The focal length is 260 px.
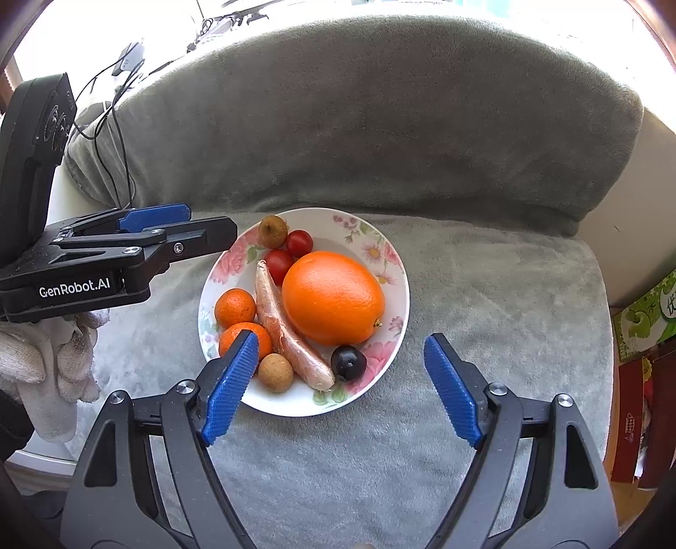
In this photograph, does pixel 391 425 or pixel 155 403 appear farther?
pixel 391 425

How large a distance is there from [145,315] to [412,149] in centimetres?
35.0

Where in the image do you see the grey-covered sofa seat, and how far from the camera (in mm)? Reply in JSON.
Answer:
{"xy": [507, 296], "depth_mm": 197}

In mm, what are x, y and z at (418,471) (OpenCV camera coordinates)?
(59, 152, 142)

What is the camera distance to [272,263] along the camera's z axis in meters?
0.222

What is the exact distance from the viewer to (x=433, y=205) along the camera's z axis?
252 mm

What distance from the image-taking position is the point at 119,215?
134 mm

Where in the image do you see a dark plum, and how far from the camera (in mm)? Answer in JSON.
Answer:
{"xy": [349, 362], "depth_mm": 158}

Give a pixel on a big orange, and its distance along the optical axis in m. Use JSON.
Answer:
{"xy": [334, 298], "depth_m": 0.161}

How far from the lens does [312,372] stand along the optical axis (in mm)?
161

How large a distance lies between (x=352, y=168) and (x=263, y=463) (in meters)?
0.281

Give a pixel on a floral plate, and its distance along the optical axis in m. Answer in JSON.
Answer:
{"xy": [393, 270], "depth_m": 0.200}

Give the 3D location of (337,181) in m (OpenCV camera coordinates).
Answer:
(-0.002, -0.089, 0.263)

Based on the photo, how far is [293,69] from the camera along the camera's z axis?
0.524ft

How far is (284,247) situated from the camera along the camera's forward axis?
234 millimetres

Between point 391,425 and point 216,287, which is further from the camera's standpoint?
point 216,287

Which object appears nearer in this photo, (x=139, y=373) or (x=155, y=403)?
(x=155, y=403)

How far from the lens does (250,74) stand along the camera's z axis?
16.5cm

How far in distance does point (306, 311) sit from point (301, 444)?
0.111 meters

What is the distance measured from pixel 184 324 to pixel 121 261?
0.671 feet

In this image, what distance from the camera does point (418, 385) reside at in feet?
0.585

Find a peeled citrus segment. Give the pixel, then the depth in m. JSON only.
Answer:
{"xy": [287, 330], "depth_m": 0.179}
